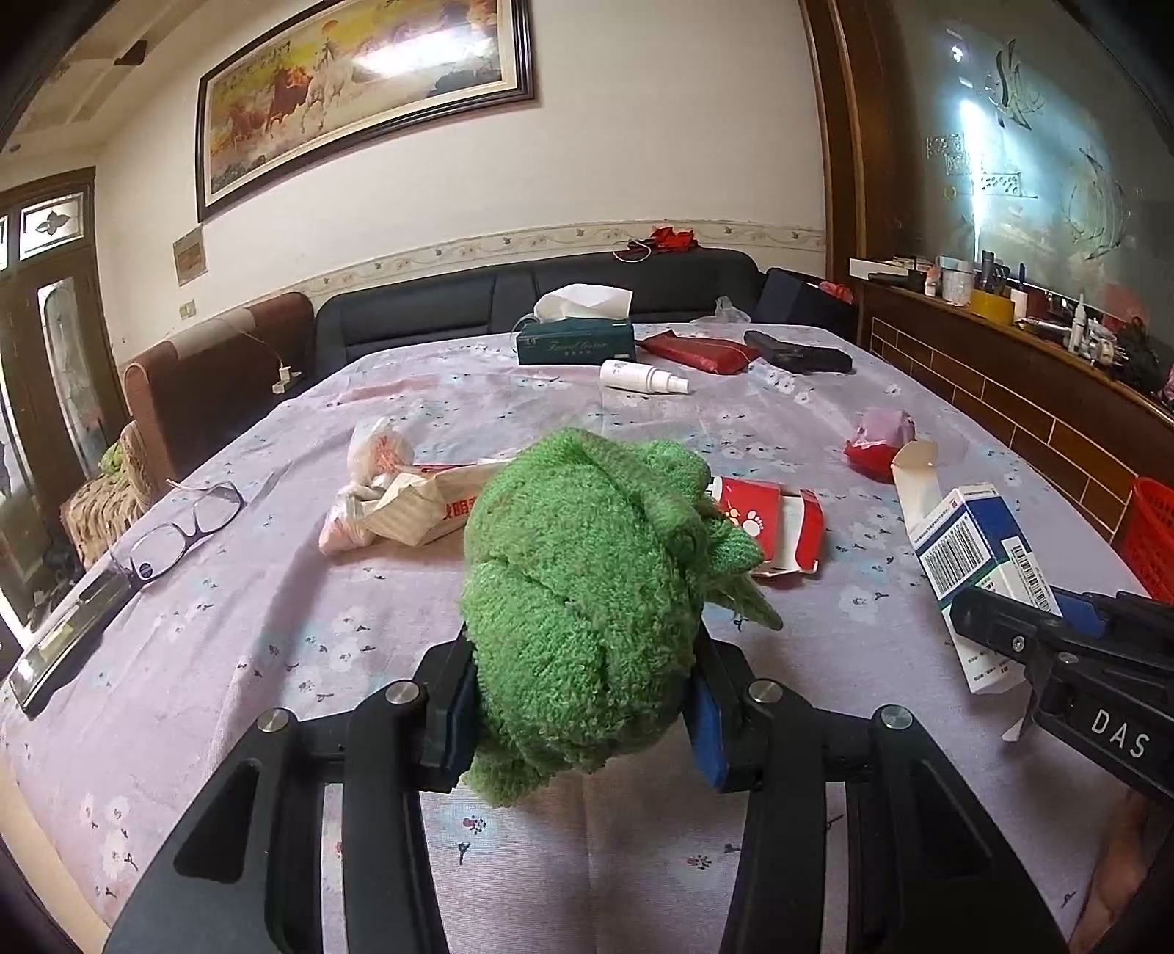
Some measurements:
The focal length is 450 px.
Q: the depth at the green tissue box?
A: 522 mm
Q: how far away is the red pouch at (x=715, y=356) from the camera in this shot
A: 510 mm
